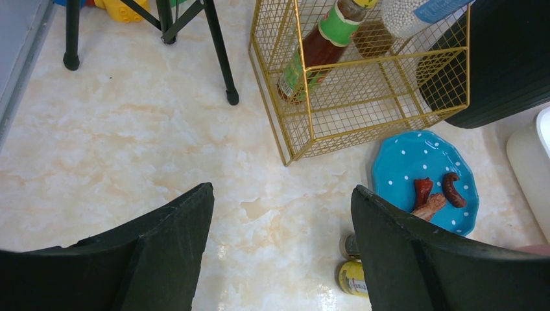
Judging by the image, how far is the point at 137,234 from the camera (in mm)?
80

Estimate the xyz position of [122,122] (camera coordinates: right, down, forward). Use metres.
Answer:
(-0.221, -0.046, 0.393)

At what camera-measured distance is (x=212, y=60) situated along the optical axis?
0.459 metres

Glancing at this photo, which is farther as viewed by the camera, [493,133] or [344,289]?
[493,133]

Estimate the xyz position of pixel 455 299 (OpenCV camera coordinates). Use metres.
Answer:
(0.039, 0.032, 0.061)

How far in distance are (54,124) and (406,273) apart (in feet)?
1.482

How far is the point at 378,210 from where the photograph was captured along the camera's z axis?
0.352 feet

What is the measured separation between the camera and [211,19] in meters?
0.327

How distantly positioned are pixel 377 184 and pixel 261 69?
0.853 feet

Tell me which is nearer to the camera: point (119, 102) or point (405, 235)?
point (405, 235)

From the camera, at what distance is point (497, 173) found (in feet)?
1.729

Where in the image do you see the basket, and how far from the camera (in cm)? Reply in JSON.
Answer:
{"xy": [363, 110], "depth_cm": 49.9}

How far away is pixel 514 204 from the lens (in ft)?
1.682

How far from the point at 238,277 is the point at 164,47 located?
366 millimetres

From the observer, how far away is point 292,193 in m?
0.420

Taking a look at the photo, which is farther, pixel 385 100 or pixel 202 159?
pixel 385 100

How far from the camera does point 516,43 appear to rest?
1.239 ft

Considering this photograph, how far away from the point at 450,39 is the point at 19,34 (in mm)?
685
